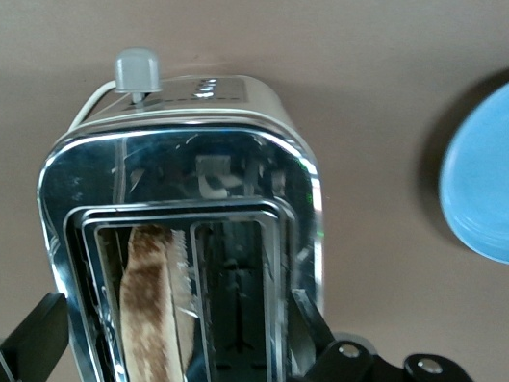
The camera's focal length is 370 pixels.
Prompt: Stitching this image onto the left end of a panorama, would the plate at [475, 163] sit nearer the stitch line than the far edge?
A. yes
B. no
Response: A

Prompt: If I poke the plate at [475, 163] on its left side, will it slide toward the centre of the photo?
A. yes
B. no
Response: B

